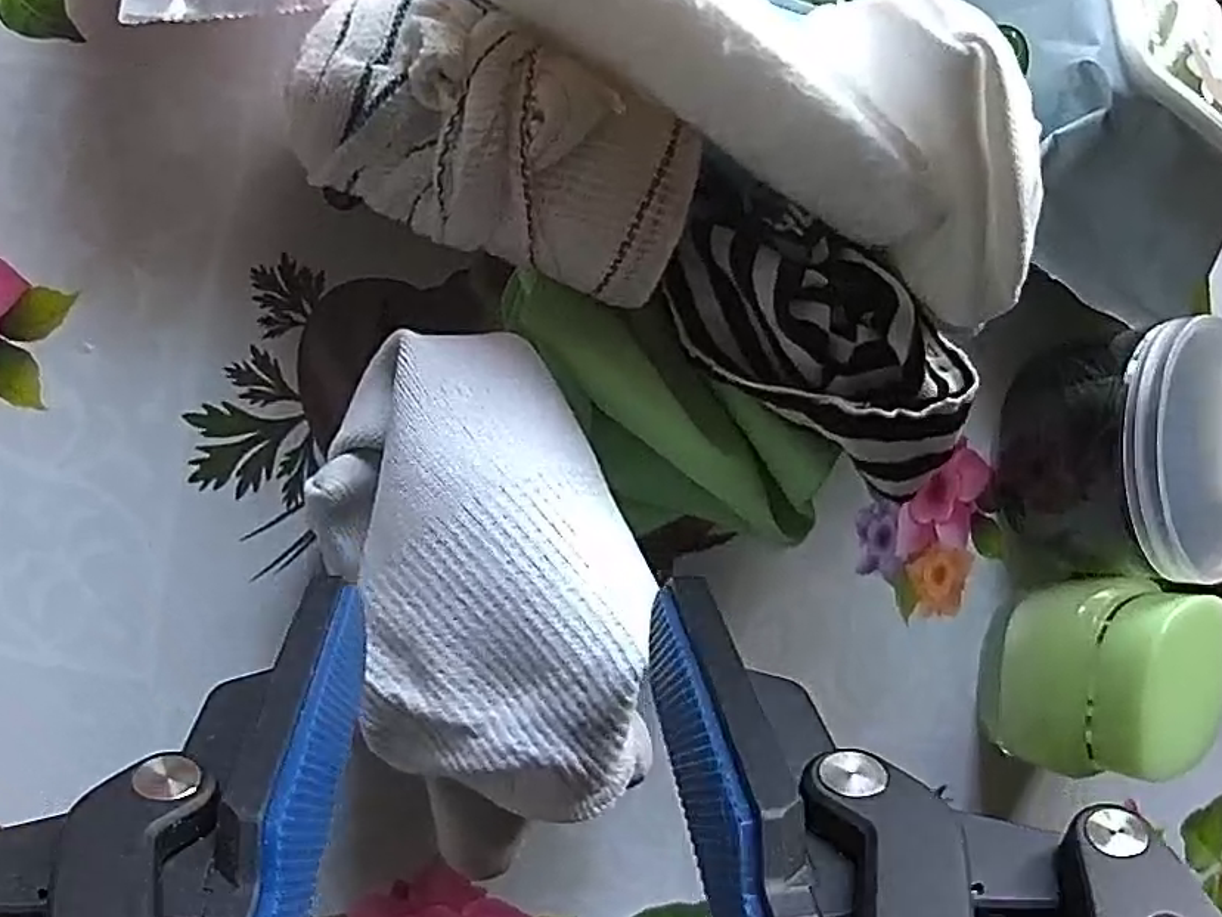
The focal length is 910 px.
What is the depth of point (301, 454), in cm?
18.1
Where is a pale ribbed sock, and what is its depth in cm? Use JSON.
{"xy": [492, 579], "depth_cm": 14.2}
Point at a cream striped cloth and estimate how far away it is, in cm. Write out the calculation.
Pixel: (492, 136)
Edges: (299, 52), (683, 221)
Apparent size = √((683 − 299)² + (221 − 52)²) = 420 px
Real size ≈ 7.7 cm
Distance from the camera = focal length × real size ÷ apparent size = 910 × 7.7 ÷ 420 = 16.7 cm
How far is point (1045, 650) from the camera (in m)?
0.200
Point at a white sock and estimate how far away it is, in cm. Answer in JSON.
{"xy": [743, 77], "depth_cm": 14.3}
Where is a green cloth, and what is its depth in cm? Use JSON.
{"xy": [654, 417], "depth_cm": 17.8}
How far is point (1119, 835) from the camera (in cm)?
6.1
